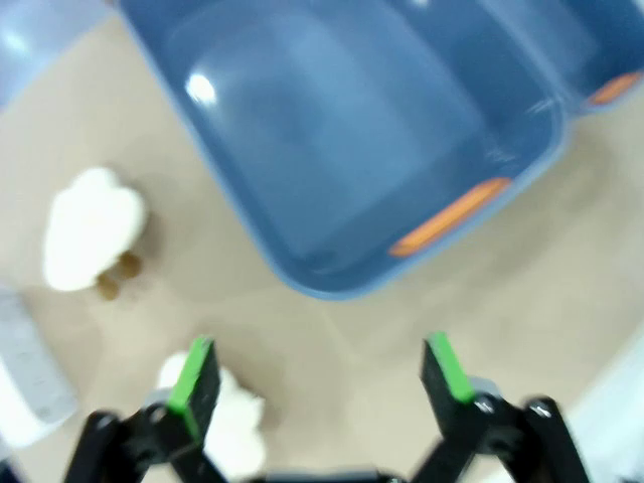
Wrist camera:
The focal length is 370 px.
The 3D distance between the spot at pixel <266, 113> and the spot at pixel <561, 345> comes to 34 cm.
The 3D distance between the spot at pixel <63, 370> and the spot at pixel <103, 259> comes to 14 cm.
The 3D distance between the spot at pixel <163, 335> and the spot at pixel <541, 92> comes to 33 cm.
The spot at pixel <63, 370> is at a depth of 27 cm.
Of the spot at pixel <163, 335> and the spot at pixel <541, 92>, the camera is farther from the spot at pixel <163, 335>.
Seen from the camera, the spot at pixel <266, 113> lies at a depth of 28 cm.
